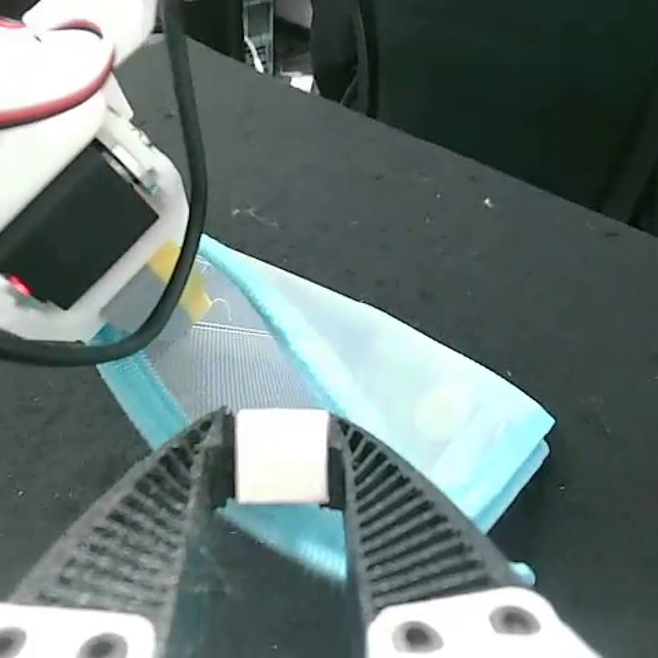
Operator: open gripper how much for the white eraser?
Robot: 0.7in
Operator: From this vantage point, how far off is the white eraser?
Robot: 4.9in
